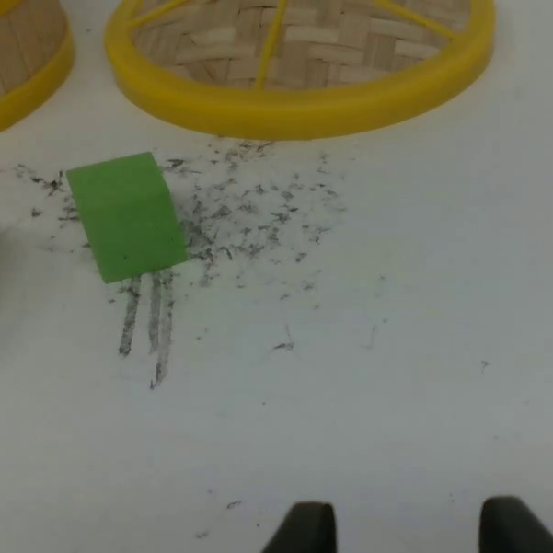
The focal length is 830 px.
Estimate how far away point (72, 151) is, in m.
0.41
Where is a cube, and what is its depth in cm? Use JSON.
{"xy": [120, 194], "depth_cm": 32.5}
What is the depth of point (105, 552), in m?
0.25
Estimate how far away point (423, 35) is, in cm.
44.1
